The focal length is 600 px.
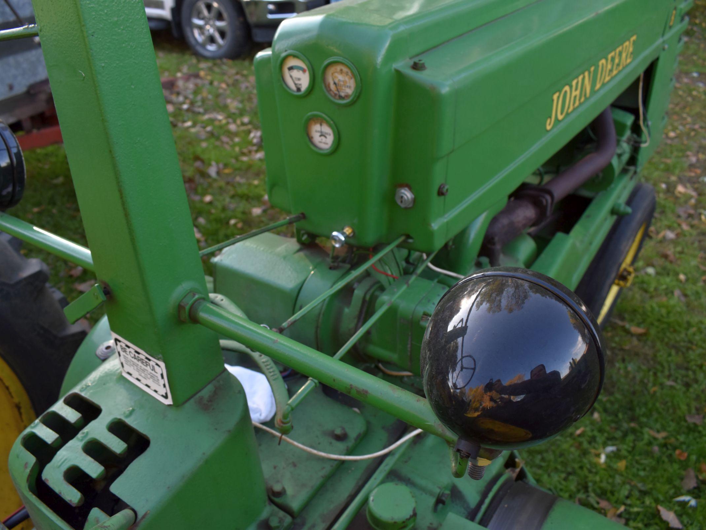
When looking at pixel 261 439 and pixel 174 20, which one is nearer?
pixel 261 439

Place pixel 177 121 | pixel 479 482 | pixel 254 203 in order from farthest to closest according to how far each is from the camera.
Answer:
pixel 177 121 → pixel 254 203 → pixel 479 482

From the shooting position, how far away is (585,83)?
98.9 inches

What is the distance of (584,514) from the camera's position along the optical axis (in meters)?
1.71

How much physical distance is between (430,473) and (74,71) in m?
1.45

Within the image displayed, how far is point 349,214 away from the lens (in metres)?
1.90

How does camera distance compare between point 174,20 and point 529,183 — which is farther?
point 174,20

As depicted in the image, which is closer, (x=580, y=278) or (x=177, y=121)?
(x=580, y=278)

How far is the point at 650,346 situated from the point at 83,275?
3636 mm

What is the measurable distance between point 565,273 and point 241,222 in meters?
2.61

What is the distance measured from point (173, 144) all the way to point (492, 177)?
1241 mm

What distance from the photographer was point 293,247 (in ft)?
7.08

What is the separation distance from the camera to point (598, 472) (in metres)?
2.90

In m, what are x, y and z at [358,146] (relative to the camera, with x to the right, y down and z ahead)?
(0.02, -0.35, 1.76)

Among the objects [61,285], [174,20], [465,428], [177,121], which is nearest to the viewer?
[465,428]

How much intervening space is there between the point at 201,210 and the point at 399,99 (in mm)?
3291

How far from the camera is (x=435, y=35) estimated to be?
1.77 m

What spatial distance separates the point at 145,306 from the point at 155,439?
32cm

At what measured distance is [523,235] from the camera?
274 cm

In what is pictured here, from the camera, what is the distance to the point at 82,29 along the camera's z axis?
0.99 meters

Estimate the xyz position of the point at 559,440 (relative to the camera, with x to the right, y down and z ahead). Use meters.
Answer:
(1.05, 0.89, 3.09)

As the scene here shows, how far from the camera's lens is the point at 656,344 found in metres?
3.61

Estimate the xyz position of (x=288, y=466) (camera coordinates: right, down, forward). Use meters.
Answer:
(-0.19, 0.60, 1.78)
